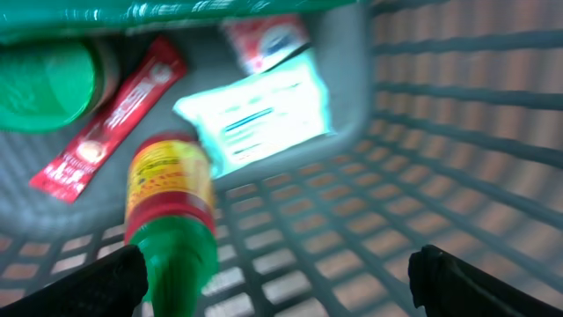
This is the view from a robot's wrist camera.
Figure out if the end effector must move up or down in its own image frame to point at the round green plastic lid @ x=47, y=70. Go up to aim at the round green plastic lid @ x=47, y=70.
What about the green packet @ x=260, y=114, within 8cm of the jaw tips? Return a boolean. false
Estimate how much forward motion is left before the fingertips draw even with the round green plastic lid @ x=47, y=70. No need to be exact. Something like 8cm.
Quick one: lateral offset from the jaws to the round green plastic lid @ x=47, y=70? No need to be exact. Roughly 12cm to the left.
